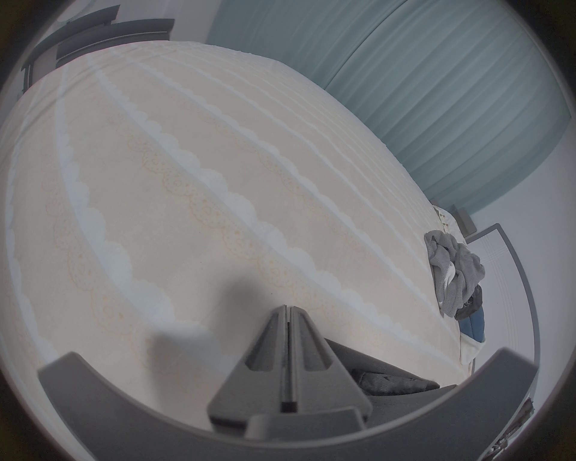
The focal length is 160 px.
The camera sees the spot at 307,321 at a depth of 0.08 metres.
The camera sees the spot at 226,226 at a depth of 0.09 metres.
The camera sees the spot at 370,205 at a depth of 0.21 metres.
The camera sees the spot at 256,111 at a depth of 0.18 metres.
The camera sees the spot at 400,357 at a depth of 0.12 metres.
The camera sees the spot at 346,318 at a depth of 0.11 metres.
